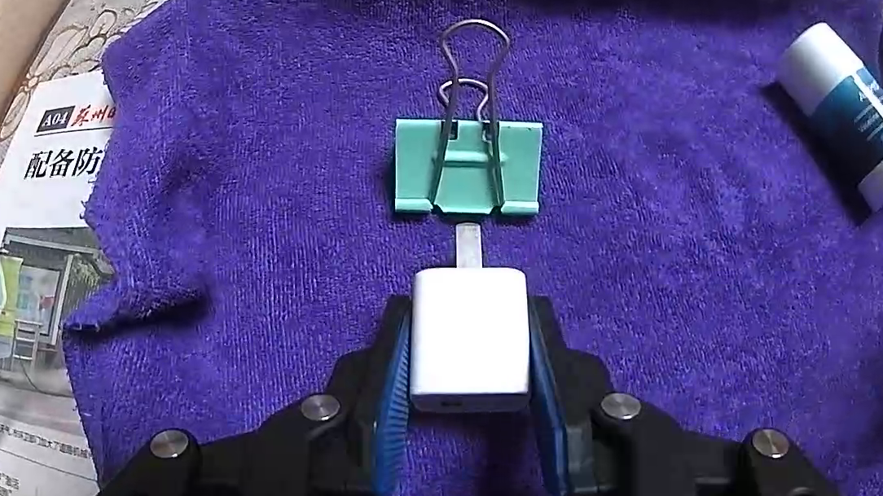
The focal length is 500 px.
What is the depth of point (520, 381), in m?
0.10
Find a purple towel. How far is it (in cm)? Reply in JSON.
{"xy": [694, 246], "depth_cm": 14.4}
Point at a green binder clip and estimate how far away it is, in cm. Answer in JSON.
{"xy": [454, 165], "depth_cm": 13.9}
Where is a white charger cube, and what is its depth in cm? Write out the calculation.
Pixel: (467, 316)
Edges: (410, 340), (529, 340)
Size in the image = 529 − 410 = 119 px
True size ≈ 2.5 cm
Depth = focal length × true size ÷ size in the image = 500 × 2.5 ÷ 119 = 10.5 cm
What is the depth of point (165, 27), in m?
0.14
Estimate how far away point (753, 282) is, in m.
0.14
